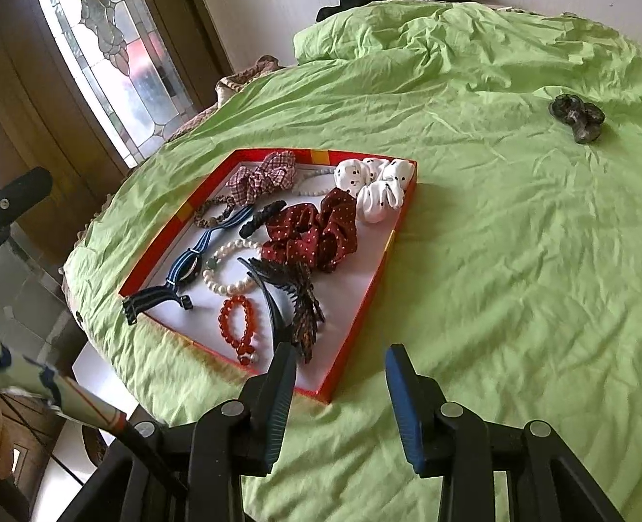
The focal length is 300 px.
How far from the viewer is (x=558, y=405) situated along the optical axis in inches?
5.77

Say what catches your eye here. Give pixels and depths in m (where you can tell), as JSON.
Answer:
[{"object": "green sheet", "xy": [542, 253], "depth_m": 0.229}, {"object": "red-rimmed tray", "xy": [182, 224], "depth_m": 0.364}, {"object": "dark scrunchie", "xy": [579, 118]}, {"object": "red bead bracelet", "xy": [241, 322]}, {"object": "striped watch", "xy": [197, 258], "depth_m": 0.312}]

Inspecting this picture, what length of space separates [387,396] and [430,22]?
669mm

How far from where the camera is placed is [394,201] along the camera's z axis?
10.67 inches

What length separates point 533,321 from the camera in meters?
0.196

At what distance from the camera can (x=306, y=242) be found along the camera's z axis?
10.55 inches

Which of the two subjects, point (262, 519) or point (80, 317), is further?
point (80, 317)

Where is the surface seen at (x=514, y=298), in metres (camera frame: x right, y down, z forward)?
(0.161, 0.030, 0.214)

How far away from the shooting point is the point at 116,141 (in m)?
0.817

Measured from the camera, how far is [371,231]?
28.9cm

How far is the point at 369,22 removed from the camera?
0.511 metres

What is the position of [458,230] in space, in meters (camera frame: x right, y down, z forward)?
(0.134, -0.031, 0.272)

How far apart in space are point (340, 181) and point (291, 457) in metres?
0.261

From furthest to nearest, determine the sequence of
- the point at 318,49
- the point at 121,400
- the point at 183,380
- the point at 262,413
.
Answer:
the point at 318,49
the point at 121,400
the point at 183,380
the point at 262,413

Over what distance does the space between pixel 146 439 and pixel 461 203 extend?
0.324m

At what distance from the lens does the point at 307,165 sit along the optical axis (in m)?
0.386

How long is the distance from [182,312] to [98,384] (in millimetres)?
558

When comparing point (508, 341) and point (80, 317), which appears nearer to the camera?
point (508, 341)
